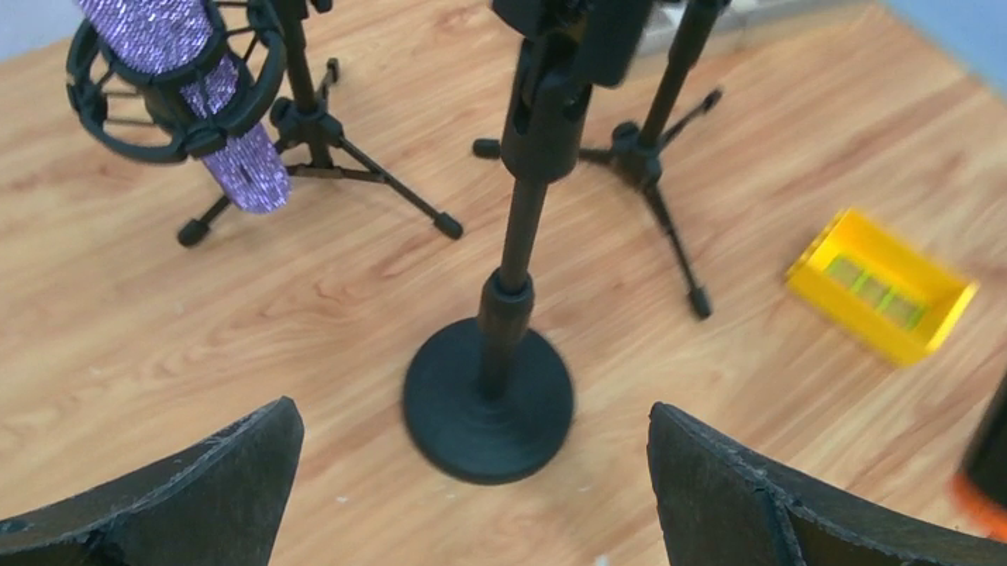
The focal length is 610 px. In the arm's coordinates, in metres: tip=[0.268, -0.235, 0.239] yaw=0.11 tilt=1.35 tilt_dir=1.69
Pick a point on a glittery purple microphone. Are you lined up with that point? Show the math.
Glittery purple microphone: at (157, 31)
Spot straight below the gripper: (482, 548)
Error right in the picture ≈ -0.126 m
Error up in the picture ≈ 0.162 m
Picture right, in the arm's axes = (cos(yaw), sin(yaw)) = (cos(0.11), sin(0.11)) = (0.994, 0.110)
Picture up, in the arm's axes = (-sin(yaw), cos(yaw)) = (-0.110, 0.994)
Move = error right × picture right + error up × picture up = -0.126 × (0.994, 0.110) + 0.162 × (-0.110, 0.994) = (-0.143, 0.147) m
New position = tip + move = (0.268, -0.235) + (-0.143, 0.147) = (0.125, -0.088) m
Length of the move = √((-0.143)² + 0.147²) = 0.205 m
Lined up (within 0.02 m)? 0.205 ≥ 0.02, so no
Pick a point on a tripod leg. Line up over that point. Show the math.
Tripod leg: at (696, 292)
Spot straight below the gripper: (482, 548)
Error right in the picture ≈ 0.147 m
Error up in the picture ≈ 0.169 m
Picture right, in the arm's axes = (cos(yaw), sin(yaw)) = (cos(0.11), sin(0.11)) = (0.994, 0.110)
Picture up, in the arm's axes = (-sin(yaw), cos(yaw)) = (-0.110, 0.994)
Move = error right × picture right + error up × picture up = 0.147 × (0.994, 0.110) + 0.169 × (-0.110, 0.994) = (0.128, 0.184) m
New position = tip + move = (0.268, -0.235) + (0.128, 0.184) = (0.396, -0.051) m
Length of the move = √(0.128² + 0.184²) = 0.224 m
Lined up before moving (within 0.02 m)? 0.224 ≥ 0.02, so no
